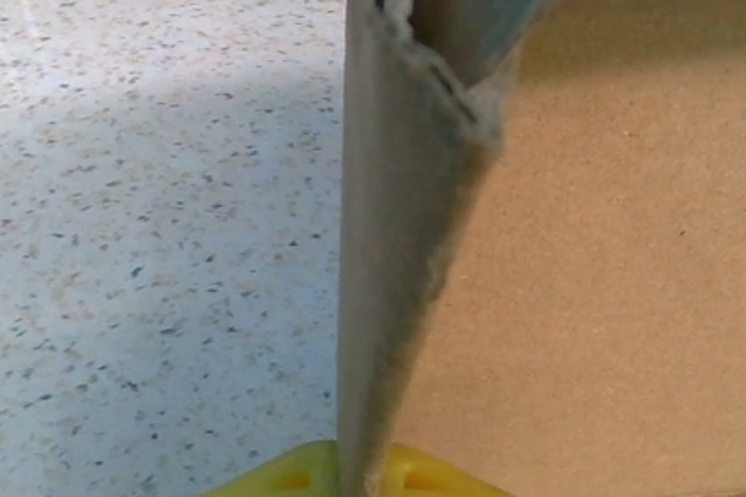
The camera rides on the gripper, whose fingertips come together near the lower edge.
Depth aside, aligning with the plain brown cardboard box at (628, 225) needs a move of 1.8 in right and 0.8 in up.
Along where the gripper points, the separation between its tips and the plain brown cardboard box is 1.5 in.
